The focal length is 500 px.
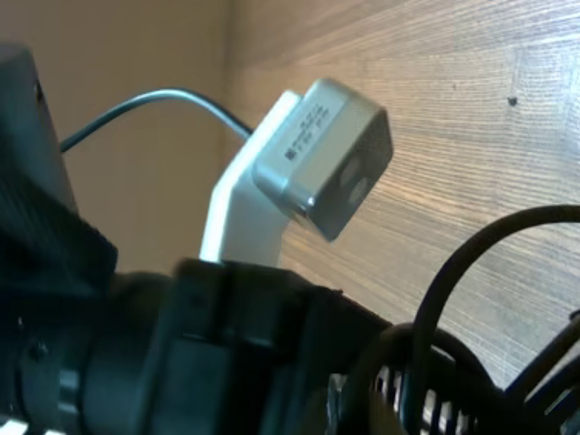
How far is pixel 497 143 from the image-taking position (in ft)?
0.845

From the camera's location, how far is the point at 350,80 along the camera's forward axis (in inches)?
16.39

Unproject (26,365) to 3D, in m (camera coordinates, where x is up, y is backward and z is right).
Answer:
(-0.043, -0.154, -0.076)

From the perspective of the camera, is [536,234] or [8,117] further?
[536,234]

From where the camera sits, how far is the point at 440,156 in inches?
11.92

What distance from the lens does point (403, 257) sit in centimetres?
34.1

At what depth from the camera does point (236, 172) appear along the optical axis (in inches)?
6.19

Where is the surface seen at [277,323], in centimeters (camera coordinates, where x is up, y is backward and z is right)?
(-2.7, -12.7, -0.3)

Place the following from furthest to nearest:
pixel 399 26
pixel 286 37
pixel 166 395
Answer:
pixel 286 37, pixel 399 26, pixel 166 395

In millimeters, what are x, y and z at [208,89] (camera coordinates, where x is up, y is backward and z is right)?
(199, -807, -124)

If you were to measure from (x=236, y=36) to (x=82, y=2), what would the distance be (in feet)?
0.681

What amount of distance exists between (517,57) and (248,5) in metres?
0.518

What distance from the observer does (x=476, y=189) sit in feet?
0.895

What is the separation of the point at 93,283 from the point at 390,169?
24.2 centimetres

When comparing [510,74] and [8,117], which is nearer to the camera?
[8,117]

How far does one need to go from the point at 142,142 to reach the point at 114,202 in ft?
0.327

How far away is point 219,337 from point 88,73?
0.715 m

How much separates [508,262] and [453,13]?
154 mm

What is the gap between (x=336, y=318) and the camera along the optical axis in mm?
134

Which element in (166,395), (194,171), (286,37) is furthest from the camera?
(194,171)

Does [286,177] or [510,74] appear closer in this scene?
[286,177]

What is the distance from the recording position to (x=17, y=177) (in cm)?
14.3

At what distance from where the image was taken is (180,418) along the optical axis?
0.117 metres
